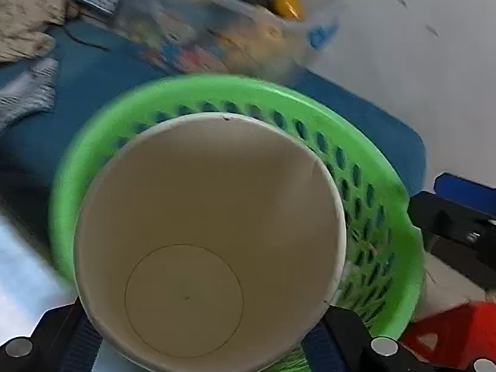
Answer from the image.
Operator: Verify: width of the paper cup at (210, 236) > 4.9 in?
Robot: No.
